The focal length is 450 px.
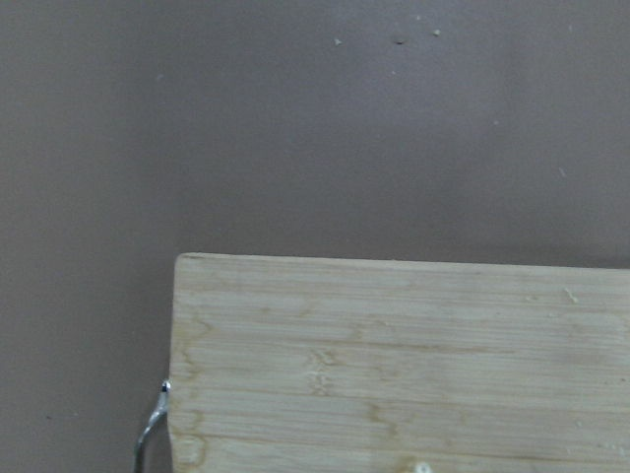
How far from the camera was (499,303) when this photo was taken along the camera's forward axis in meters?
0.211

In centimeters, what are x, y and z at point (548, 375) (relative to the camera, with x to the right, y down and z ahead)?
(10.7, 6.5, 20.9)

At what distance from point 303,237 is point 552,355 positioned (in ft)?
0.426

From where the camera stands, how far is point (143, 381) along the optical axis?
238mm

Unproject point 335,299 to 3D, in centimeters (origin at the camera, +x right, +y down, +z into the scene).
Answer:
(0.9, 3.0, 21.6)

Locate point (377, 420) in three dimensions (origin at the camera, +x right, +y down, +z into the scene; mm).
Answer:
(29, 87, 213)

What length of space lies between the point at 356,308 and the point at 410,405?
0.168 ft

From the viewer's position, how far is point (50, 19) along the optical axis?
0.248 metres

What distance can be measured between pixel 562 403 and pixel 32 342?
0.267 m

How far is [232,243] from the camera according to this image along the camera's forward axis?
0.237 m

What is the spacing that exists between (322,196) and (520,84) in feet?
0.379

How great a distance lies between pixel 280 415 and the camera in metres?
0.216

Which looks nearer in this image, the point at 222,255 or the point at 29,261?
the point at 222,255

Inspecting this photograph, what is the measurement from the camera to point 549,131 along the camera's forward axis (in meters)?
0.229

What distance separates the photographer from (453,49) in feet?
0.767

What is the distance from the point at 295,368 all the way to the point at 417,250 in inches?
3.30

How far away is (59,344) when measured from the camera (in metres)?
0.242

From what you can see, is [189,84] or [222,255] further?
[189,84]

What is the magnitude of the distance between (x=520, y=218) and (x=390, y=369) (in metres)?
0.099

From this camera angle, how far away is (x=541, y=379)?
0.209 m

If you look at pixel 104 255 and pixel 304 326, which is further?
pixel 104 255
